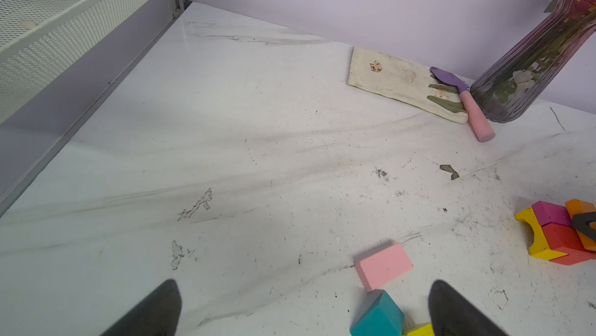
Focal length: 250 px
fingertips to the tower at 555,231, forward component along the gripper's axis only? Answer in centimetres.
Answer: Along where the gripper points, the separation between its tips and the tower at 555,231 is 17.6 cm.
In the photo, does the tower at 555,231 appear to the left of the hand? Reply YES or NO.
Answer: NO
